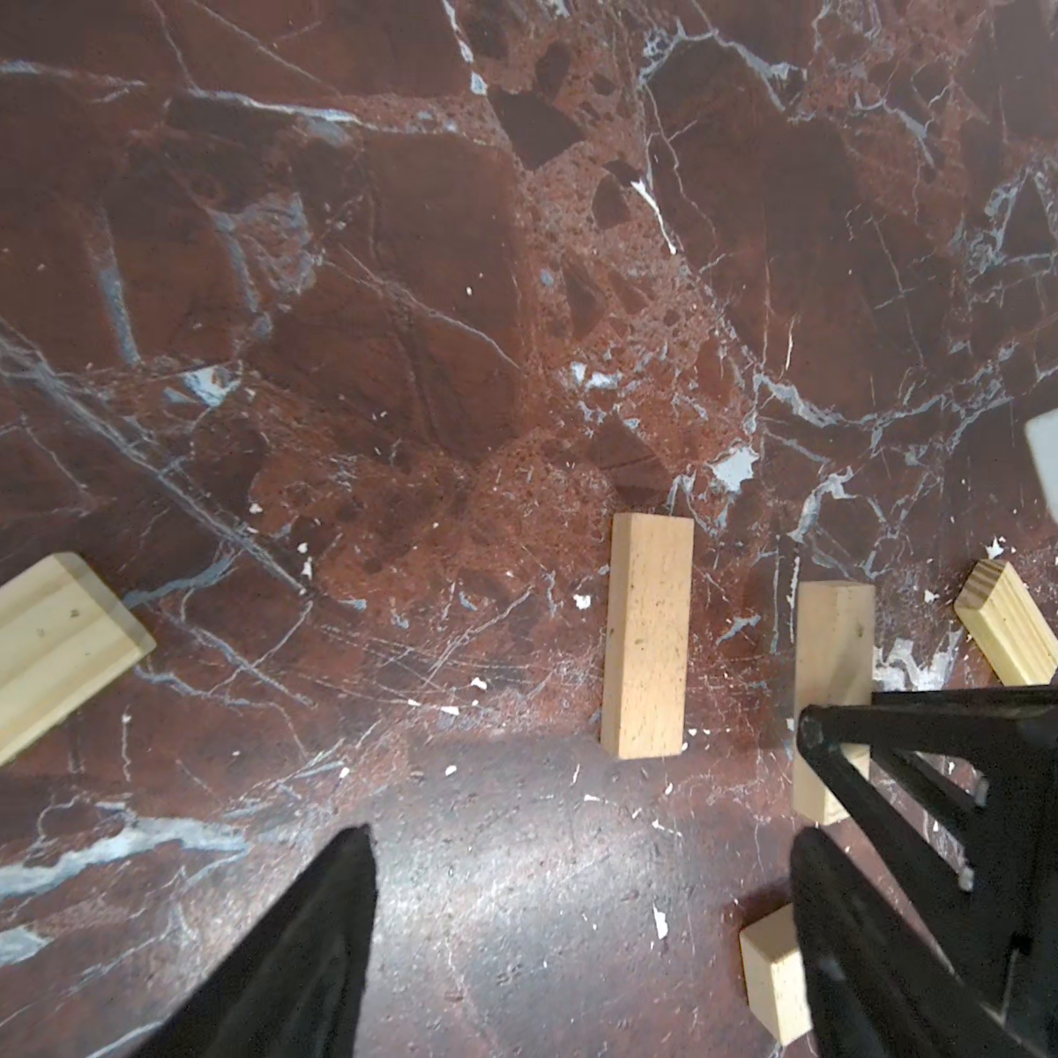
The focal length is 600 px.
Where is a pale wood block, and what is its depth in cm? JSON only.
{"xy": [1001, 614], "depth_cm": 27.1}
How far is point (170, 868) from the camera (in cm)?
15.7
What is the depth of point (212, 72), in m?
0.16
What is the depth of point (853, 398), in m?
0.26
